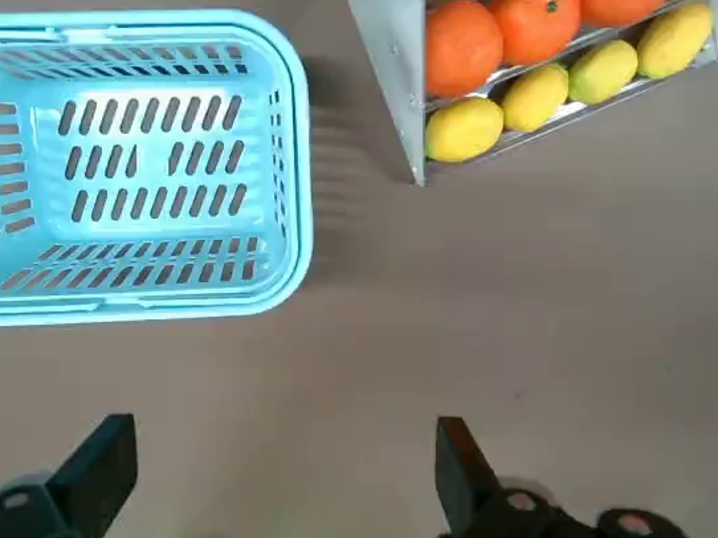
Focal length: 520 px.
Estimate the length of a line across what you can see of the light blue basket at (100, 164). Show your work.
Real size ≈ 23.2 cm
Edges: (96, 12), (103, 319)
Size in pixels = √((103 − 96)² + (319 − 12)²) = 307 px
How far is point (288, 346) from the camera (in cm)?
62.6
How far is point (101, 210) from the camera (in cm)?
57.2
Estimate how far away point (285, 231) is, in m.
0.434
